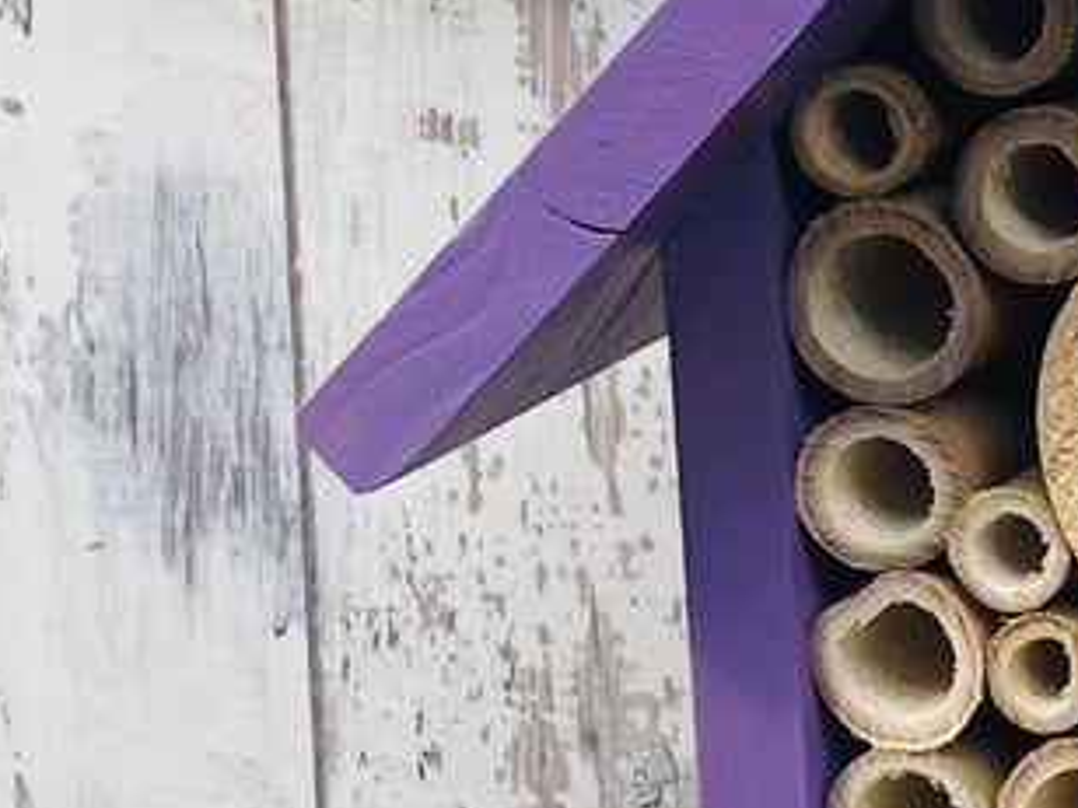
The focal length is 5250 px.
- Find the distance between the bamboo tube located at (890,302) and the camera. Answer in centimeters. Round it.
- 54 cm
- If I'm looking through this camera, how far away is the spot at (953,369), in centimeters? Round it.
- 52 cm
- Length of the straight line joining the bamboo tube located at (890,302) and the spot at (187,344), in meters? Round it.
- 0.15 m
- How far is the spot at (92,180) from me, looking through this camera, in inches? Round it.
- 26 in
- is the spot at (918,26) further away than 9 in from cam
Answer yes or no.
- yes
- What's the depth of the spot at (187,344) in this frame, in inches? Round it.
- 26 in
